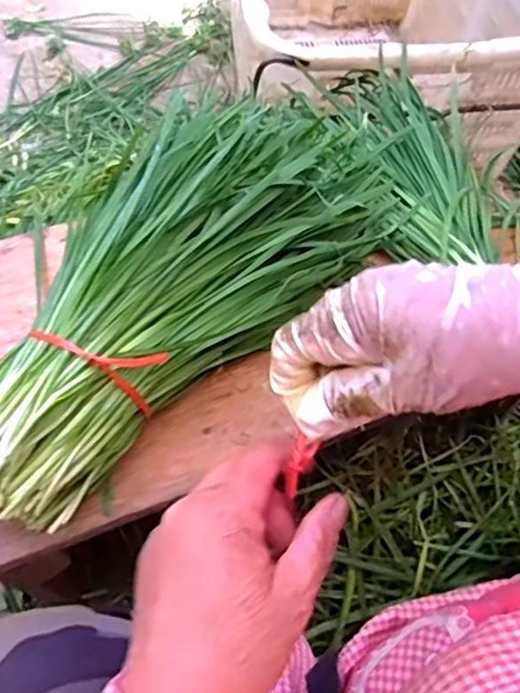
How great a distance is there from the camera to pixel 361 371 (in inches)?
10.36

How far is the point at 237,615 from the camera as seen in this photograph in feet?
0.81

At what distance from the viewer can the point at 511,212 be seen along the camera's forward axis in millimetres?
604

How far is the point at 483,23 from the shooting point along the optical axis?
37.15 inches

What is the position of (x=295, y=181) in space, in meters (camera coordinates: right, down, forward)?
(0.030, -0.142, 0.502)

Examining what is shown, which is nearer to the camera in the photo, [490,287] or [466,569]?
[490,287]

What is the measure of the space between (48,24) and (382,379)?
47.45 inches

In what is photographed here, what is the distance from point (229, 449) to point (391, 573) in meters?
0.25

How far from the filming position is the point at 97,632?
1.149 feet

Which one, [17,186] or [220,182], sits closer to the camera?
[220,182]

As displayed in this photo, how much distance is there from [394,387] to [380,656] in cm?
22.4

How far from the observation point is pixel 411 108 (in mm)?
659

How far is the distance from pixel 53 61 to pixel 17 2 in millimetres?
230

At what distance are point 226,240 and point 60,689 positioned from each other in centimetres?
31.7

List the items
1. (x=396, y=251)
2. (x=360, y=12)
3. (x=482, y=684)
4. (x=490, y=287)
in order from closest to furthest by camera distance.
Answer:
(x=490, y=287)
(x=482, y=684)
(x=396, y=251)
(x=360, y=12)

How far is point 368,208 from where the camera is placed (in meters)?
0.58

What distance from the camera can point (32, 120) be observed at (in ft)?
3.30

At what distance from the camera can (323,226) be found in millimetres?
499

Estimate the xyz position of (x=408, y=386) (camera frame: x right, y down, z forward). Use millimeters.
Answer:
(60, 15, 246)

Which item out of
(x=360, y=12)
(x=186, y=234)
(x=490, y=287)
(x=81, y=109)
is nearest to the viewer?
(x=490, y=287)

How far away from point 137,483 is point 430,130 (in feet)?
1.53

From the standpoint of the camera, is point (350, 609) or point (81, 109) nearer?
point (350, 609)

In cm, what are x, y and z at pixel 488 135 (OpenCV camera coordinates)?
(32.7, -30.3, 83.5)
